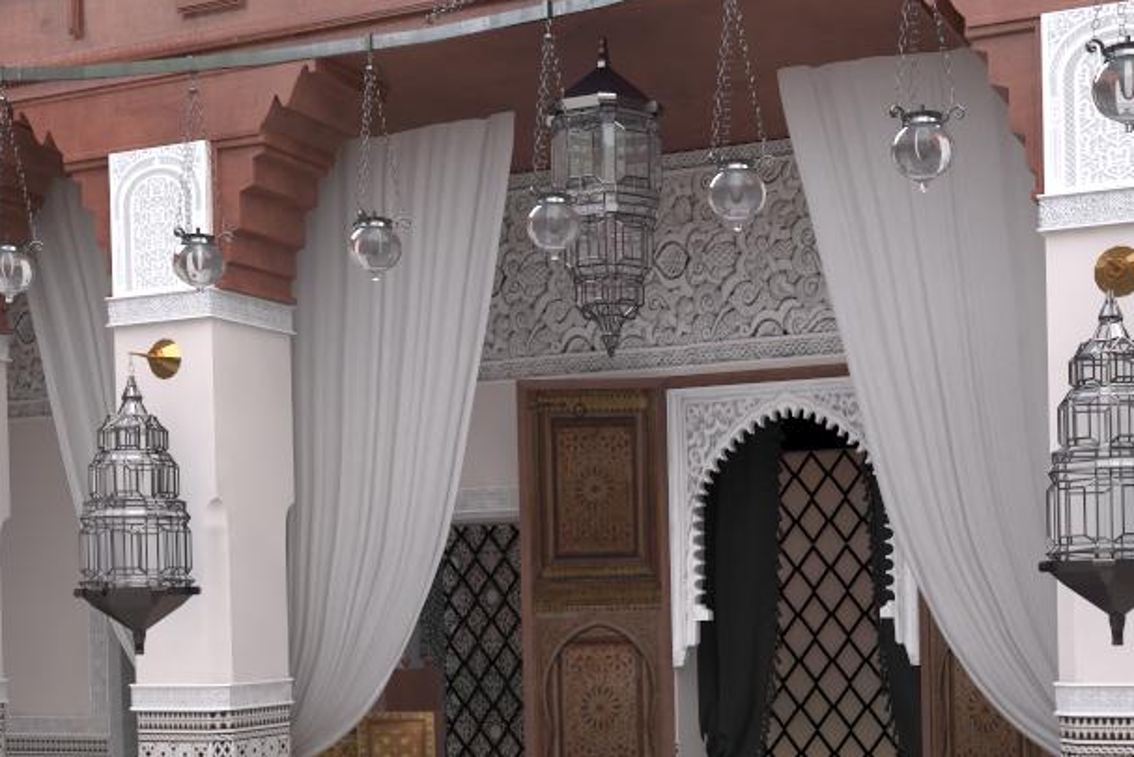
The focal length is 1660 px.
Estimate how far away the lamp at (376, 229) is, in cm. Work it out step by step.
Opposite edges: (371, 39), (352, 261)
True size: about 33.9 cm
Size in pixels = sqrt((371 - 352)^2 + (261 - 39)^2) = 223 px
Distance = focal length * true size / size in pixels = 1660 * 33.9 / 223 = 252.3 cm
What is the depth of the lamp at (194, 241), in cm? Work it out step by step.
Opposite edges: (196, 69), (196, 290)
True size: about 34.8 cm
Size in pixels = 290 - 69 = 221 px
Distance = focal length * true size / size in pixels = 1660 * 34.8 / 221 = 261.4 cm
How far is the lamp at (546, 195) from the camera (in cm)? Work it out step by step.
Opposite edges: (549, 2), (548, 257)
True size: about 36.9 cm
Size in pixels = sqrt((549 - 548)^2 + (257 - 2)^2) = 255 px
Distance = focal length * true size / size in pixels = 1660 * 36.9 / 255 = 240.2 cm
